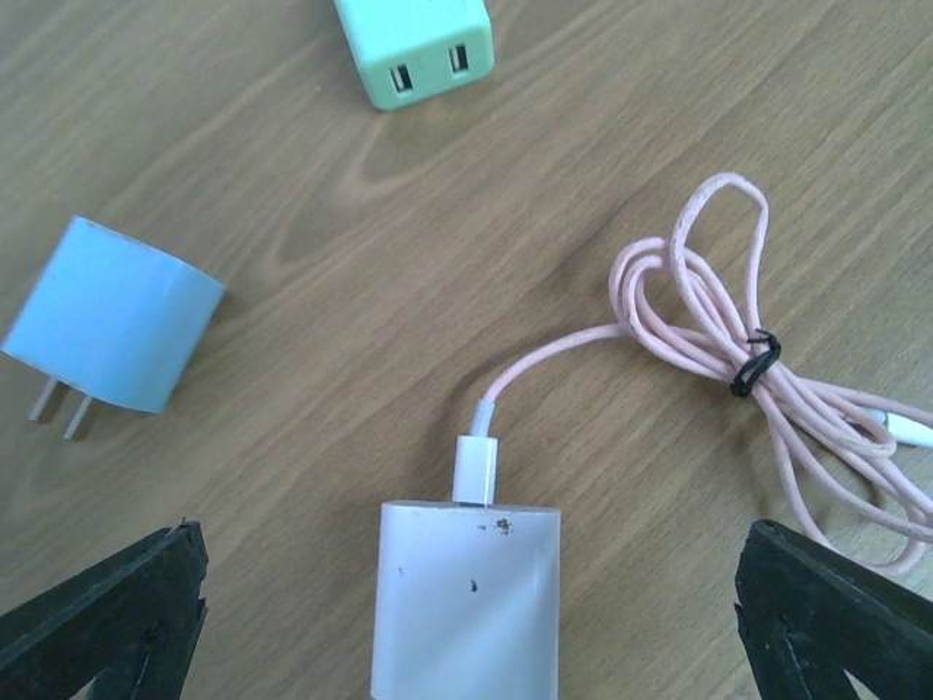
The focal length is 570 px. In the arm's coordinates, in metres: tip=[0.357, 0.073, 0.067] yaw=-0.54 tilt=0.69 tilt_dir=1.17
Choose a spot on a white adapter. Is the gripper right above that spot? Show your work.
White adapter: pixel (468, 594)
Where the gripper would land: (486, 545)
Error right in the picture ~ -0.005 m
Error up in the picture ~ -0.010 m
Picture right, in the arm's axes = (cos(yaw), sin(yaw)) = (cos(-0.54), sin(-0.54)) = (0.858, -0.514)
Picture up, in the arm's axes = (-sin(yaw), cos(yaw)) = (0.514, 0.858)
Move = error right * picture right + error up * picture up = -0.005 * (0.858, -0.514) + (-0.010) * (0.514, 0.858) = (-0.009, -0.006) m
Target = tip + move = (0.357, 0.073) + (-0.009, -0.006) = (0.348, 0.067) m
Length of the move = sqrt((-0.009)**2 + (-0.006)**2) = 0.011 m
Lined up (within 0.02 m)? 0.011 < 0.02, so yes
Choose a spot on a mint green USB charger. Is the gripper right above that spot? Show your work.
Mint green USB charger: pixel (416, 50)
Where the gripper would land: (486, 545)
Error right in the picture ~ -0.017 m
Error up in the picture ~ 0.132 m
Picture right, in the arm's axes = (cos(yaw), sin(yaw)) = (cos(-0.54), sin(-0.54)) = (0.858, -0.514)
Picture up, in the arm's axes = (-sin(yaw), cos(yaw)) = (0.514, 0.858)
Move = error right * picture right + error up * picture up = -0.017 * (0.858, -0.514) + 0.132 * (0.514, 0.858) = (0.053, 0.122) m
Target = tip + move = (0.357, 0.073) + (0.053, 0.122) = (0.410, 0.195) m
Length of the move = sqrt(0.053**2 + 0.122**2) = 0.133 m
Lined up (within 0.02 m)? 0.133 >= 0.02, so no
